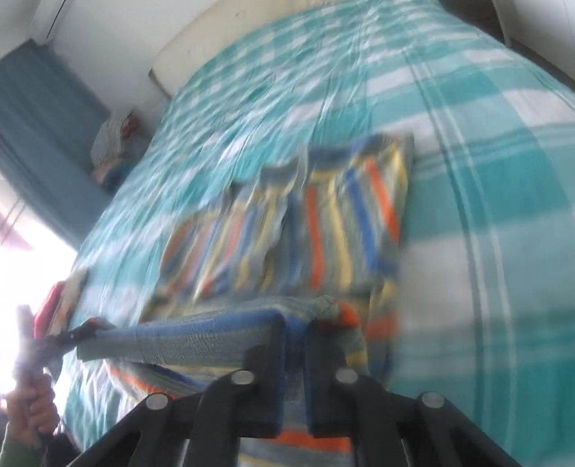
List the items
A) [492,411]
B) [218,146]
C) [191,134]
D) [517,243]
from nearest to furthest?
[492,411], [517,243], [218,146], [191,134]

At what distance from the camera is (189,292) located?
0.320 m

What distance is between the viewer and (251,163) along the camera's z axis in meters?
0.453

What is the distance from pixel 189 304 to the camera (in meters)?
0.305

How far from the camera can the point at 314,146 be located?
0.339 metres

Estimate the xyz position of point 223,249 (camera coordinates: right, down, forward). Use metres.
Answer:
(-0.079, 0.019, 0.333)

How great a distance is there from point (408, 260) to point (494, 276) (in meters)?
0.070

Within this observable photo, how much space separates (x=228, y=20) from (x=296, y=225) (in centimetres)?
157.4

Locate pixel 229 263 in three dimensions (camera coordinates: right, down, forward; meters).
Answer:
(-0.067, 0.034, 0.309)

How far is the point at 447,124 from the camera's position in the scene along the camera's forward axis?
0.244 metres

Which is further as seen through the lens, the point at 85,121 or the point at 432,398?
the point at 85,121

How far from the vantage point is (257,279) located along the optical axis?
26.8 centimetres

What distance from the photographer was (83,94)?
72.27 inches

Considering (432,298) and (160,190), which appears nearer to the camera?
(432,298)

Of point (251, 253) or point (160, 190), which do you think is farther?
point (160, 190)

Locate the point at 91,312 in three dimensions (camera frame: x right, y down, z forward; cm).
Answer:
(-46.7, 18.3, 51.7)

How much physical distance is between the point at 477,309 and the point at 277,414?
154mm

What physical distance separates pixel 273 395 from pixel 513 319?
16.0 centimetres

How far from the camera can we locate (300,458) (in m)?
0.138

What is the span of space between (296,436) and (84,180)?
2.460 meters

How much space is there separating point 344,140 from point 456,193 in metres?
0.177

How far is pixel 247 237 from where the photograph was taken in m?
0.320

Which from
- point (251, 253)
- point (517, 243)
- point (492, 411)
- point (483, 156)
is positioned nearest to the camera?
point (492, 411)
